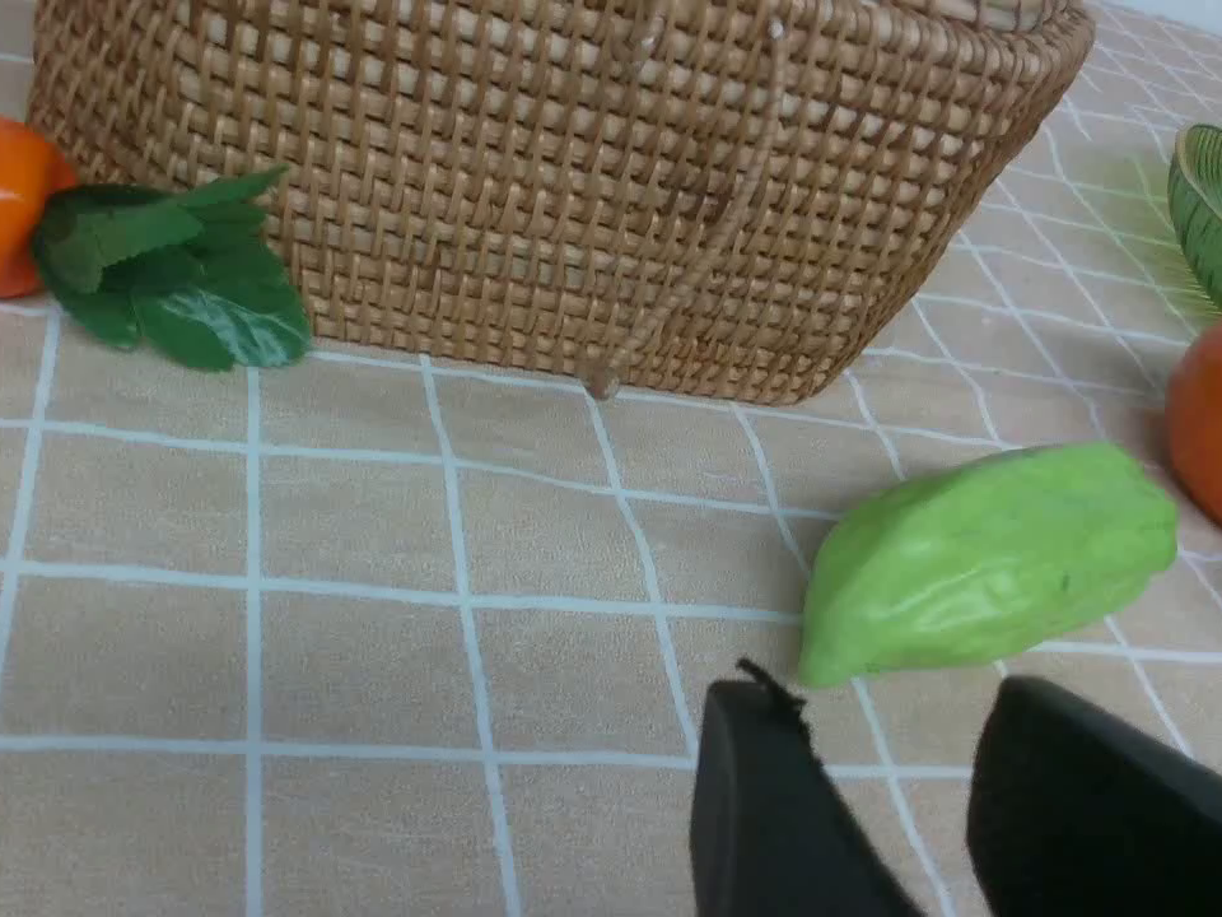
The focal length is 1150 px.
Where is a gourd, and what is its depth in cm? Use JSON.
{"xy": [990, 561], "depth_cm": 26.8}
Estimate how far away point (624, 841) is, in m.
0.229
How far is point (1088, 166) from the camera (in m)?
0.578
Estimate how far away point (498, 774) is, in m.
0.231
